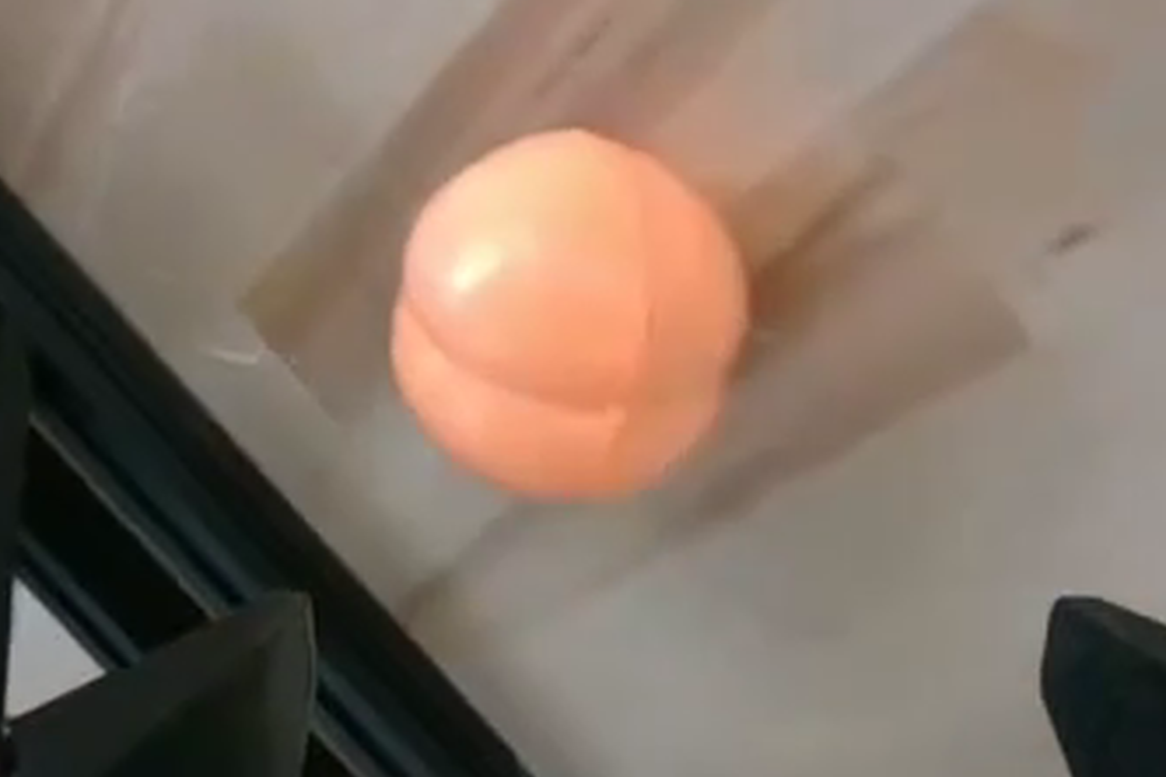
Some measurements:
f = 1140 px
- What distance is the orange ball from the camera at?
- About 16.6 cm.
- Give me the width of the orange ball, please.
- About 5.3 cm.
